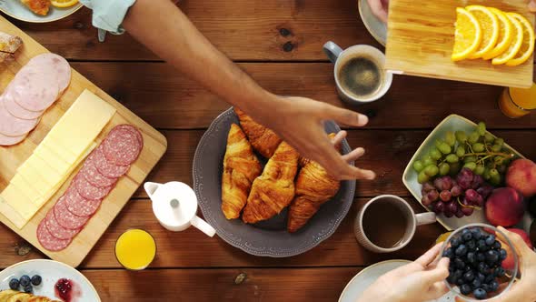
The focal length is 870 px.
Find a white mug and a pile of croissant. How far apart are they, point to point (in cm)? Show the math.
White mug: at (409, 217), depth ≈ 132.2 cm
Pile of croissant: at (272, 179), depth ≈ 132.3 cm
Difference in the image plane ≈ 21.7 cm
Depth difference = 132.3 - 132.2 = 0.1 cm
Straight-line distance = sqrt(difference in the image plane^2 + depth difference^2) = sqrt(21.7^2 + 0.1^2) = 21.7 cm
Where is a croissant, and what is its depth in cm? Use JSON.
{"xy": [311, 193], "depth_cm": 132.1}
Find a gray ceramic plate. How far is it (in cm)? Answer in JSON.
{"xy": [270, 228], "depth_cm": 135.3}
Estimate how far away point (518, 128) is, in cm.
142.5
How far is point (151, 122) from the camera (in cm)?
140.7
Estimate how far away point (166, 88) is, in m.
1.41
